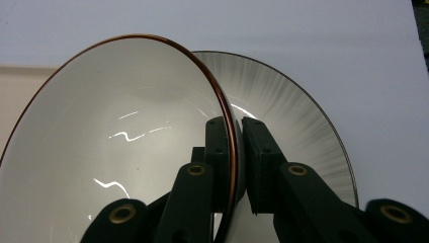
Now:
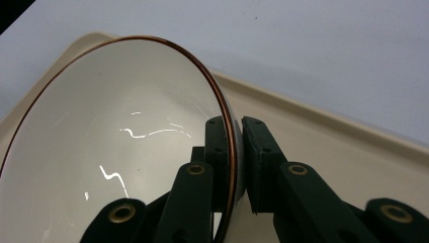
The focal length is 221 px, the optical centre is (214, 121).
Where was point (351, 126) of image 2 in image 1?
[36, 68]
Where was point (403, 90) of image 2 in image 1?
[73, 42]
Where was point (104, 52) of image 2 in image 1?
moved
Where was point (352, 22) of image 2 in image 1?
[57, 12]
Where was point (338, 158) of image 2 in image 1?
[35, 89]
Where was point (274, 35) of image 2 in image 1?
[14, 32]
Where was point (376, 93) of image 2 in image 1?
[61, 48]
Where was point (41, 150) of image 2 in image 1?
out of view
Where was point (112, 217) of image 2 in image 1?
on the gripper
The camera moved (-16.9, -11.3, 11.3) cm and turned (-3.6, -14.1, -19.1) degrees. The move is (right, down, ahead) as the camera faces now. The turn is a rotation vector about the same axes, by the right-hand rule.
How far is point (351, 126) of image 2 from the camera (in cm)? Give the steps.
Same point in image 1: (36, 68)
Lens distortion: small
With the camera's turn undone = (36, 68) rotated by (3.6, 14.1, 19.1) degrees = (133, 20)
Shift in x = 133 - 351 = -218 px
Pixels from centre = 133 - 214 = -81 px
Depth = (focal length · move right - pixels from centre · move ahead) / shift = (221 · (-16.9) - (-81) · 11.3) / (-218) = (-3734.9 - (-915.3)) / (-218) = -2819.6 / (-218) = 12.9 cm
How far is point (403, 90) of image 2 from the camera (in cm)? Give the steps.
Same point in image 1: (73, 42)
Lens distortion: small
With the camera's turn undone = (73, 42) rotated by (3.6, 14.1, 19.1) degrees = (169, 4)
Shift in x = 169 - 403 = -234 px
Pixels from centre = 169 - 214 = -45 px
Depth = (focal length · move right - pixels from centre · move ahead) / shift = (221 · (-16.9) - (-45) · 11.3) / (-234) = (-3734.9 - (-508.5)) / (-234) = -3226.4 / (-234) = 13.8 cm
